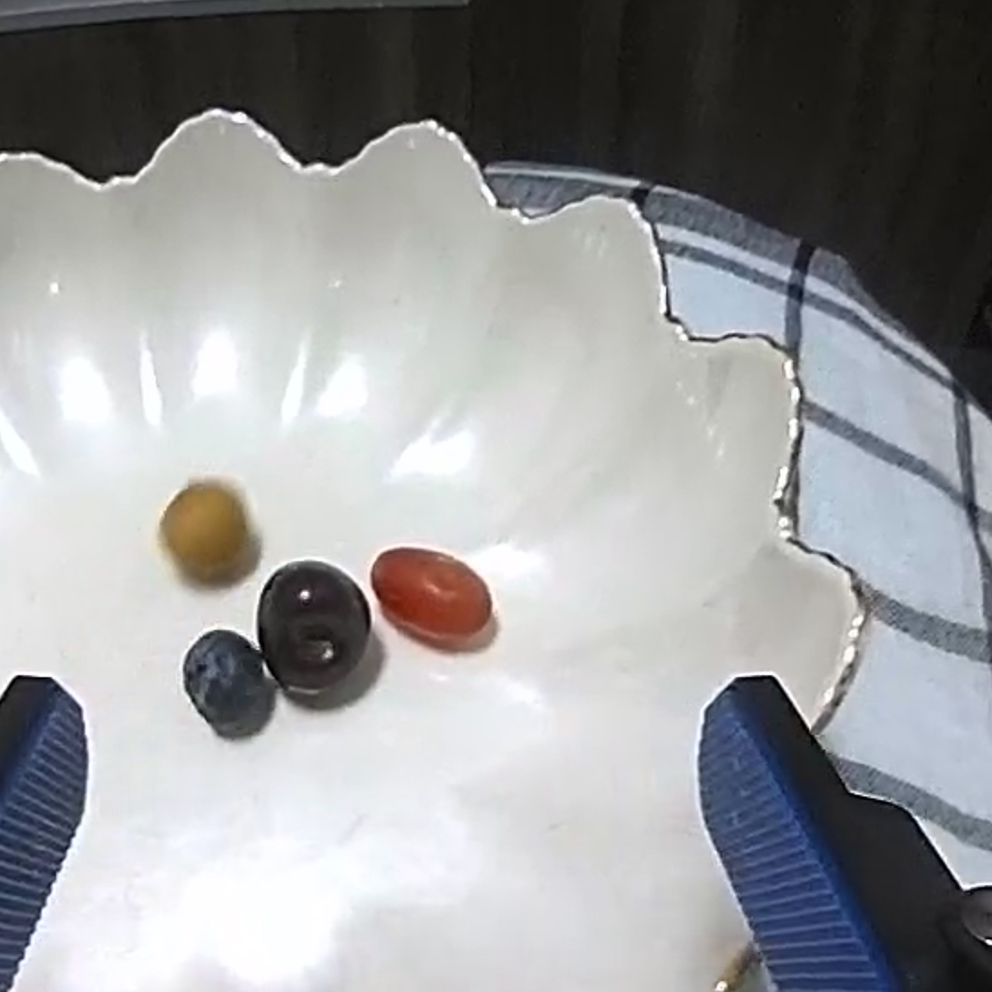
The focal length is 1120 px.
Query: If the dark cherry-like fruit at (310, 616) were slid to the bowl at (310, 983), which way would it move in the image, down or up?
Result: Down
Query: The spot occupied by the bowl at (310, 983) is where the blueberry at (230, 681) needs to end up; what move in the camera's left/right, up/down and forward/back directions gets it there? Use meters.
Result: 0.019 metres to the right; 0.054 metres down; 0.037 metres back
Query: Is the dark cherry-like fruit at (310, 616) over 0.06 metres across? True or false?
Result: False
Query: hey, quick one: which side does the dark cherry-like fruit at (310, 616) need to scoot toward to be centred horizontally in the picture?
Result: Right
